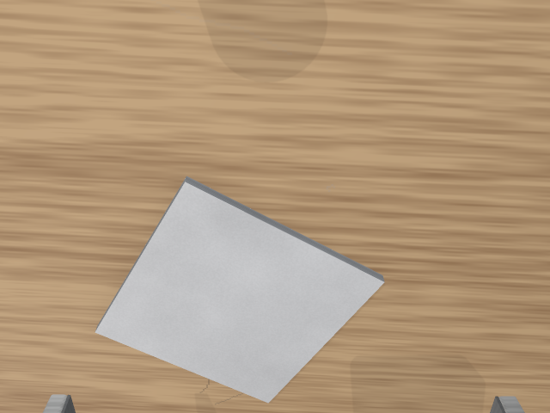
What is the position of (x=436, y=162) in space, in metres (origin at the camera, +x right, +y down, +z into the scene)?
(0.052, -0.014, 0.174)

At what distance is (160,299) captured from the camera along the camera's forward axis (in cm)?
20.0

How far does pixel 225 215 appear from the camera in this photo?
7.06 inches

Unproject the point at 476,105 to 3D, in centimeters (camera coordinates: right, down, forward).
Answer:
(6.0, -3.0, 16.4)

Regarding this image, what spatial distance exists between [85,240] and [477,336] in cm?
15.6

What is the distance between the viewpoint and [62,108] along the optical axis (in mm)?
162

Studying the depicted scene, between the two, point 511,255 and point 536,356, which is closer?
point 511,255

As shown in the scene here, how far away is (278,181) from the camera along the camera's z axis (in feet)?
0.581

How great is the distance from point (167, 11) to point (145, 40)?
1.1 cm

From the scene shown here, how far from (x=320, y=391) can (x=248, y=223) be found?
9.7 cm

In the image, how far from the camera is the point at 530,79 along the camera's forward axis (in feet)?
0.524

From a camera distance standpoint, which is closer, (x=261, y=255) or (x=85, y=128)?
(x=85, y=128)

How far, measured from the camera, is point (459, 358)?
223 millimetres

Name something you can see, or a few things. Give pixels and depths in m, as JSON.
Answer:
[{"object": "tile", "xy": [234, 294], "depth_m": 0.199}]

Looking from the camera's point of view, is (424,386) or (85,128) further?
(424,386)

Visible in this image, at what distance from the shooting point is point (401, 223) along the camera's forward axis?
0.187 metres

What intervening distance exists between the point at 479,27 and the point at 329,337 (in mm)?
122

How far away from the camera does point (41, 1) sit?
145mm
